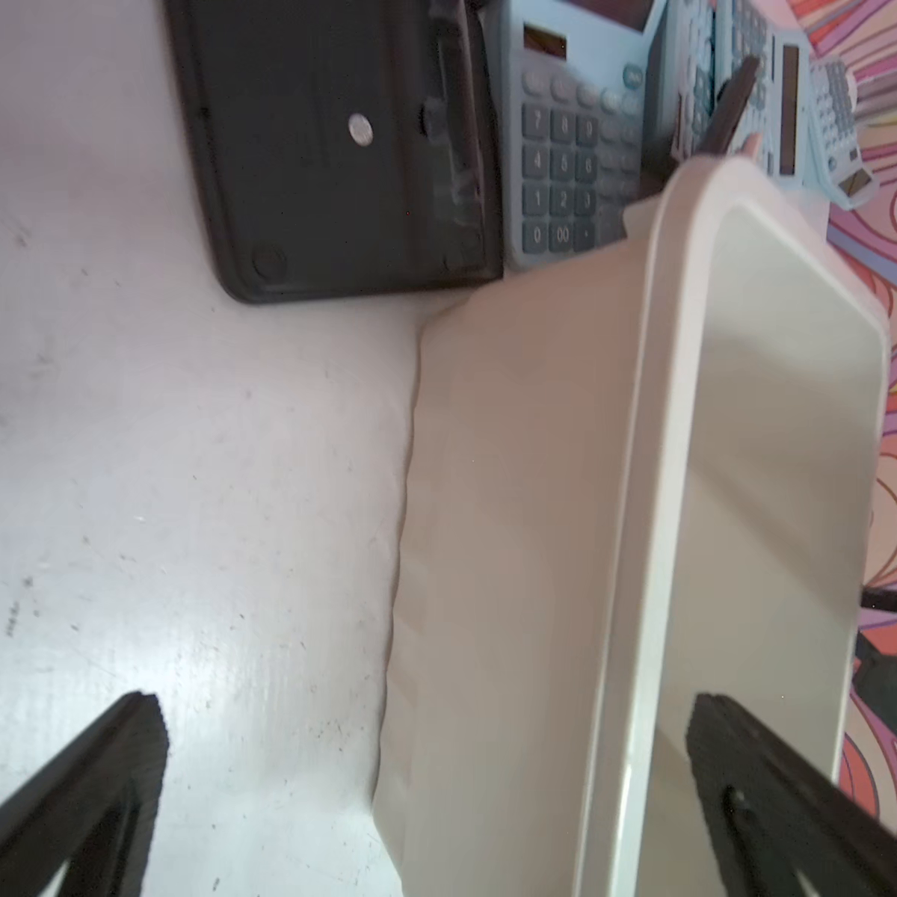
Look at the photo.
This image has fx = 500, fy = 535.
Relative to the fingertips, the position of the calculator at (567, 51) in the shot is higher.
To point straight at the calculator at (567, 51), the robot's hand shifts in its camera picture up.
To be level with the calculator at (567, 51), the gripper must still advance 10.0 inches.
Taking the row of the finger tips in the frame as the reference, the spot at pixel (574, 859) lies below it.
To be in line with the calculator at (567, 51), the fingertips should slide 2.3 inches right.
